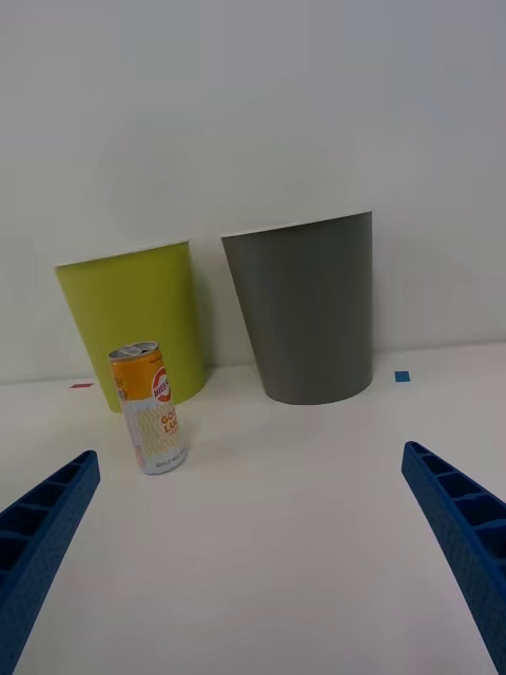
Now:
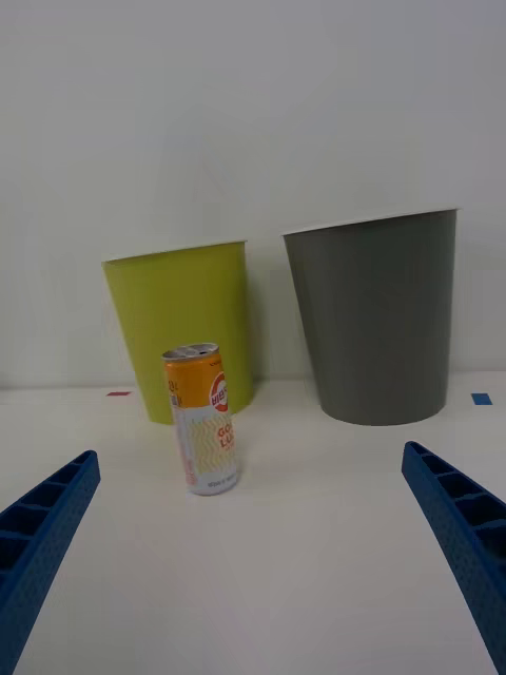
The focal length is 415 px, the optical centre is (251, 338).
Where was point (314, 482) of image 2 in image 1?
[249, 458]
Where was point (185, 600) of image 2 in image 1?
[130, 560]
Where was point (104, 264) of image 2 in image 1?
[56, 268]
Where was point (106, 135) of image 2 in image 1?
[53, 138]
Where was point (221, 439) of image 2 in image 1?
[165, 425]
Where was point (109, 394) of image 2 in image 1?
[72, 387]
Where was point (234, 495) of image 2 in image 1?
[179, 472]
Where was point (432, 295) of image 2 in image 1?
[351, 289]
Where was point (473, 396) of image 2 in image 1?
[396, 373]
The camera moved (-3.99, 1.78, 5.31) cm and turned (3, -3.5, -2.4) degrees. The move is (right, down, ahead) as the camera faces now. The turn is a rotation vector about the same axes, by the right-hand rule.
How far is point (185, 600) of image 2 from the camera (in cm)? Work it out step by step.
In image 1: (130, 560)
Lens distortion: small
With the camera's turn undone = (130, 560) rotated by (-3, 3.5, 2.4) degrees = (144, 580)
Disparity in x = 144 - 185 = -41 px
Pixels from centre = 144 - 251 = -107 px
Depth = (focal length * move right - pixels from centre * move ahead) / disparity = (415 * (-3.99) - (-107) * 5.31) / (-41) = (-1655.85 - (-568.17)) / (-41) = -1087.68 / (-41) = 26.5 cm
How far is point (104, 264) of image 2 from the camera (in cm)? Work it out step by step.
In image 1: (56, 268)
Lens distortion: small
With the camera's turn undone = (56, 268) rotated by (-3, 3.5, 2.4) degrees = (90, 284)
Disparity in y = 284 - 264 = 20 px
Pixels from centre = 284 - 338 = -54 px
Depth = (focal length * move down - pixels from centre * move ahead) / disparity = (415 * 1.78 - (-54) * 5.31) / 20 = (738.7 - (-286.74)) / 20 = 1025.44 / 20 = 51.3 cm
